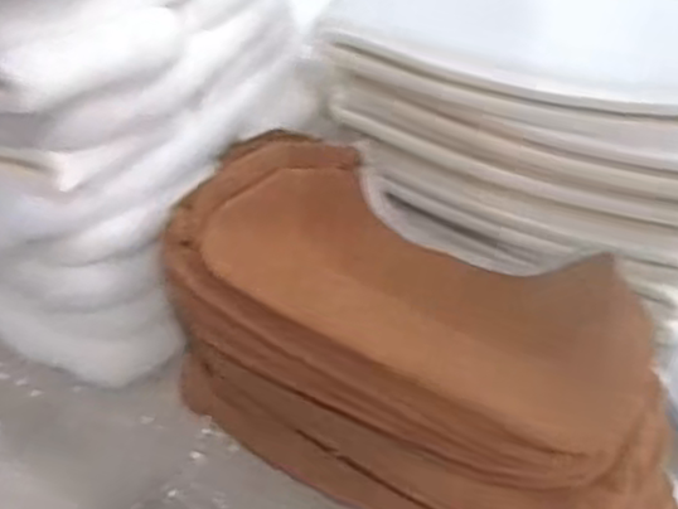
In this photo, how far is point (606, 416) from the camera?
77.7cm

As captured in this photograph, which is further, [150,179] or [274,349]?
[150,179]

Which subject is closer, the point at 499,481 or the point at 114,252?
the point at 499,481

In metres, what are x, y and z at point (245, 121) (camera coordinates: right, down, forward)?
(-0.113, -0.161, 1.018)

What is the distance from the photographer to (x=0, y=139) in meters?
0.779

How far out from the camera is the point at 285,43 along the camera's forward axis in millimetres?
1045

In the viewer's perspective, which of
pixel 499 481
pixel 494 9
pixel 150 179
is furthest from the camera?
pixel 494 9

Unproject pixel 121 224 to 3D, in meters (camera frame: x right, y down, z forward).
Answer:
(-0.228, -0.034, 0.910)

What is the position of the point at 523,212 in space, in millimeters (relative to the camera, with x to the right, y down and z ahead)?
(217, -52, 1007)

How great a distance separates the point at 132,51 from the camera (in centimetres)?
78.9

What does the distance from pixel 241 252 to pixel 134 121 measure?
0.170 meters

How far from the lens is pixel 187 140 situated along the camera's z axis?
93.8cm

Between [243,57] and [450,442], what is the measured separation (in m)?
0.481

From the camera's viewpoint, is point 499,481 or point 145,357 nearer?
point 499,481

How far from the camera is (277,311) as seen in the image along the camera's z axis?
2.623 feet

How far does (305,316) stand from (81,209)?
0.243 metres

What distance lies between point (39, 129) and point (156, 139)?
0.162 meters

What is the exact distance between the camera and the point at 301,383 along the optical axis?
2.723 feet

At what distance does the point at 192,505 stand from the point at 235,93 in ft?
1.487

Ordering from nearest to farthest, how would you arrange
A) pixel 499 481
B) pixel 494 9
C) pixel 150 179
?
pixel 499 481
pixel 150 179
pixel 494 9

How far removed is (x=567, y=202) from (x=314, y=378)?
1.206ft

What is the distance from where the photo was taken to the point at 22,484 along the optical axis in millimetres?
892

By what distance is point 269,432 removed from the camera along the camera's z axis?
2.924 feet
